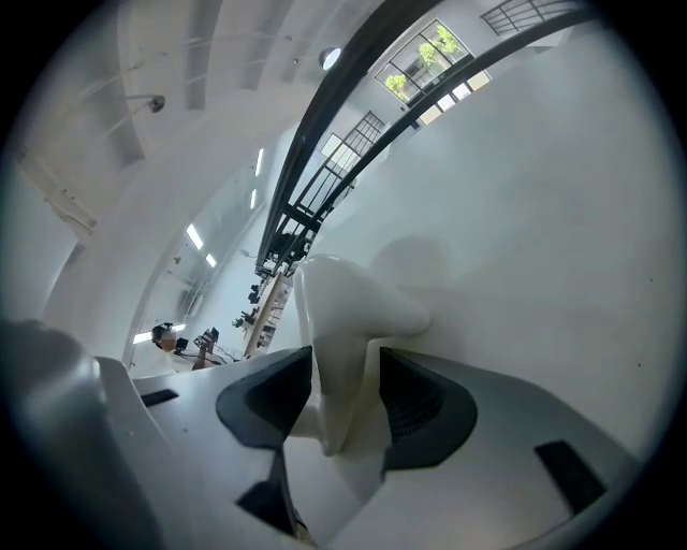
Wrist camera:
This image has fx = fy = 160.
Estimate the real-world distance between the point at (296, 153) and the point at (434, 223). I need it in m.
about 0.57 metres
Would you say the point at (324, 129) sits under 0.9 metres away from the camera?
yes
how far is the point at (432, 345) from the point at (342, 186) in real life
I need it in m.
about 0.61 metres
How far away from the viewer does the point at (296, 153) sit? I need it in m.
about 0.49 metres
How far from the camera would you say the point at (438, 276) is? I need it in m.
about 0.12 metres
